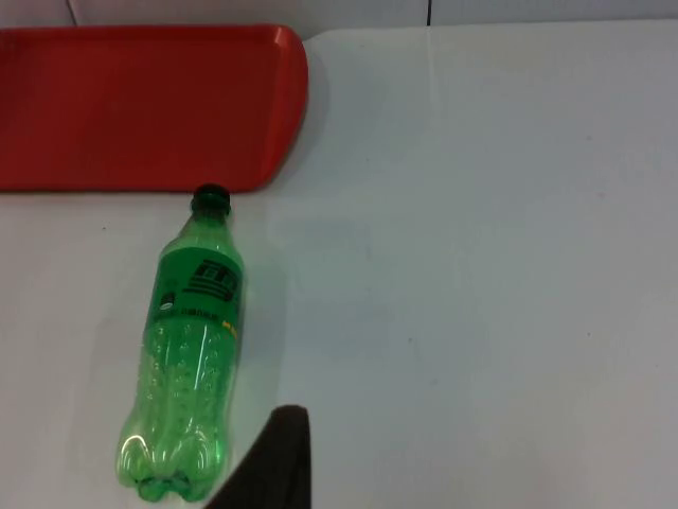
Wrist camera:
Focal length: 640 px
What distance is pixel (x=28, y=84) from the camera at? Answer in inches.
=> Roughly 26.6 in.
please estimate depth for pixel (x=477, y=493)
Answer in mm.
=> Somewhere near 396 mm.
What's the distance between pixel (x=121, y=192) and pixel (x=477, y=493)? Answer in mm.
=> roughly 390 mm
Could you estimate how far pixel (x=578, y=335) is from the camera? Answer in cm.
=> Depth: 46.7 cm.
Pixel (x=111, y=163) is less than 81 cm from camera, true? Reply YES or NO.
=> YES
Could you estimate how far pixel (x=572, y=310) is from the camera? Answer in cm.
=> About 48.1 cm from the camera.
